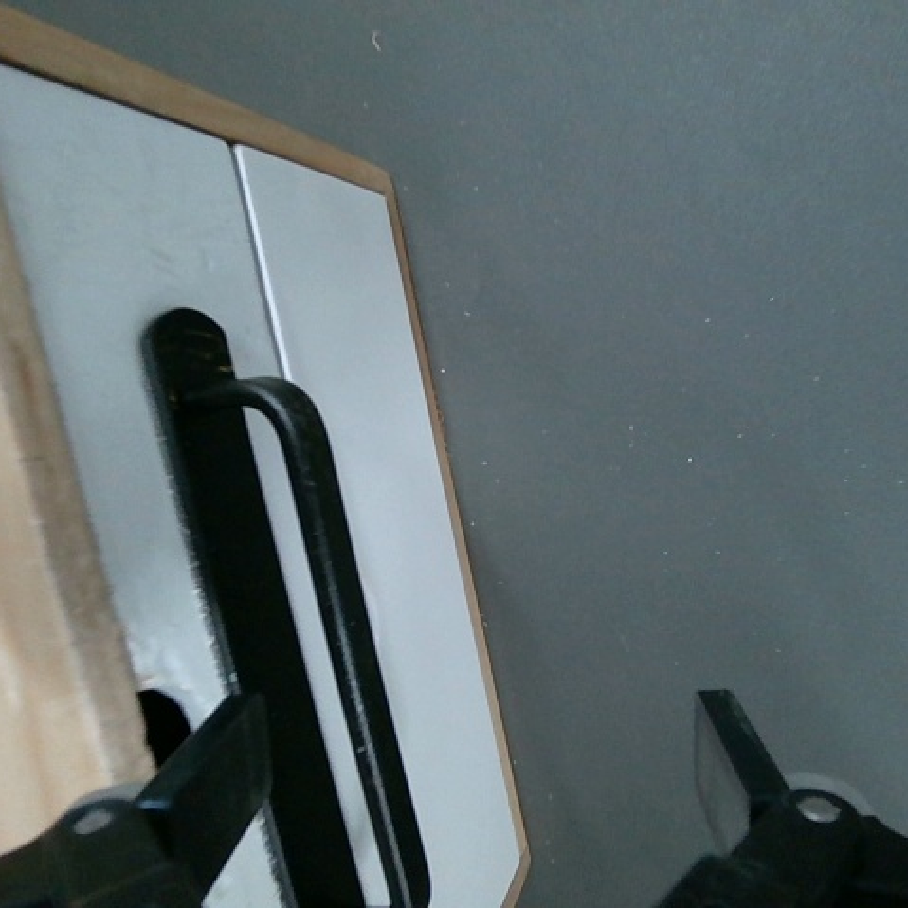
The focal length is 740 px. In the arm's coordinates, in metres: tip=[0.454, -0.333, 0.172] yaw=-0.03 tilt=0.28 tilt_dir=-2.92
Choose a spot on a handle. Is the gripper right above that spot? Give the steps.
Handle: pixel (201, 393)
Where the gripper would land: (614, 537)
Error right in the image: about -0.080 m
Error up in the image: about 0.077 m
Image right, in the arm's axes = (cos(yaw), sin(yaw)) = (cos(-0.03), sin(-0.03)) = (1.000, -0.030)
Image up, in the arm's axes = (-sin(yaw), cos(yaw)) = (0.030, 1.000)
Move = error right * image right + error up * image up = -0.080 * (1.000, -0.030) + 0.077 * (0.030, 1.000) = (-0.078, 0.079) m
Target = tip + move = (0.454, -0.333) + (-0.078, 0.079) = (0.376, -0.254) m
Distance to move = sqrt((-0.078)^2 + 0.079^2) = 0.111 m
Lined up (within 0.02 m)? 0.111 >= 0.02, so no
